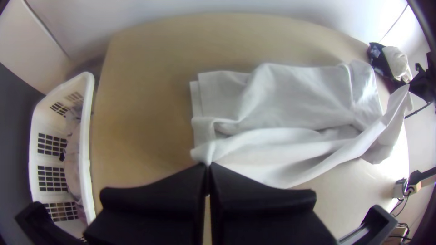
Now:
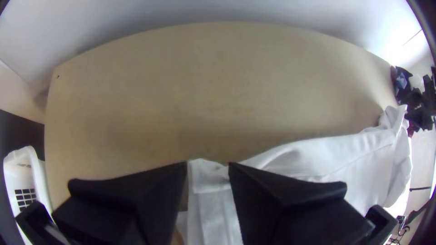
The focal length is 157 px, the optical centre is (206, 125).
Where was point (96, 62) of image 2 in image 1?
[150, 28]
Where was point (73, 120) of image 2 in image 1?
[133, 52]
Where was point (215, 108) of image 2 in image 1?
[213, 44]
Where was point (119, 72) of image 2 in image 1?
[165, 32]
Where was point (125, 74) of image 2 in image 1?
[168, 33]
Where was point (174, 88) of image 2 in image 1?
[194, 37]
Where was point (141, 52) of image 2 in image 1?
[177, 25]
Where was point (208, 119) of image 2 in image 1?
[210, 48]
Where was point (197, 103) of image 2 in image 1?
[205, 42]
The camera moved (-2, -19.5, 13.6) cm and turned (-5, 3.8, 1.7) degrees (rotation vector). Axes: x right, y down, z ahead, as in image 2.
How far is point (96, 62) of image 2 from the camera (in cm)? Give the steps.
Same point in image 1: (150, 28)
Lens distortion: too large to triangulate
Depth by eye ~ 18.0 cm
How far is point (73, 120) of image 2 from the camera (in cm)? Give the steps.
Same point in image 1: (133, 52)
Lens distortion: too large to triangulate
Depth by eye ~ 16.2 cm
